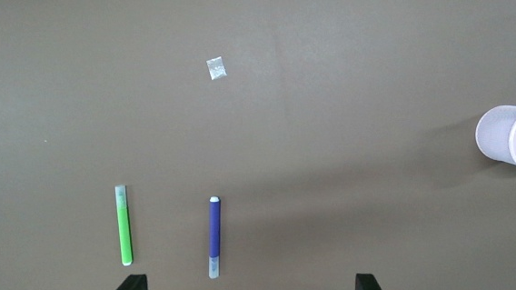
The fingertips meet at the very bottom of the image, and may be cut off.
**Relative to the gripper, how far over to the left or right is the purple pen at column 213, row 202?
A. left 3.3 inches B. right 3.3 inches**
A

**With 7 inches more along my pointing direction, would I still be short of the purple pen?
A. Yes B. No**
A

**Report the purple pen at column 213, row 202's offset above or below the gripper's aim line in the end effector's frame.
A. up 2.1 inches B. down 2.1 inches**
B

